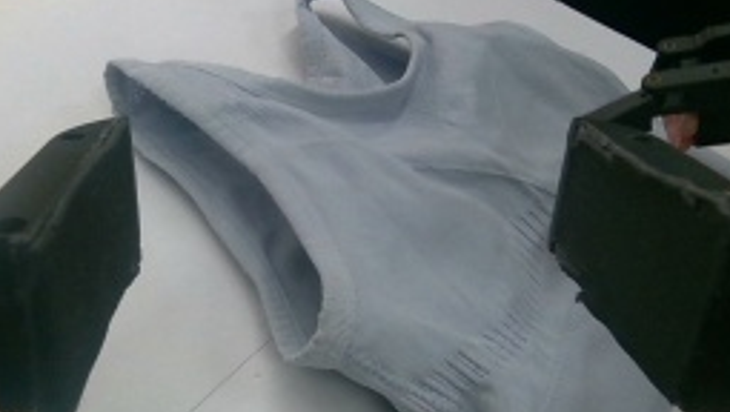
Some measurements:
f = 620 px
Operator: What depth does the camera see the surface at (602, 264) at in millimeters?
Robot: 101 millimeters.
Operator: Which is nearest the camera out of the surface at (436, 387) and the surface at (15, 58)?
Robot: The surface at (436, 387).
Operator: What distance is the surface at (465, 253) from the camera at in millimeters?
Robot: 311 millimeters.
Operator: What's the distance from my viewpoint to the surface at (697, 201) in millimeters?
Robot: 83 millimeters.
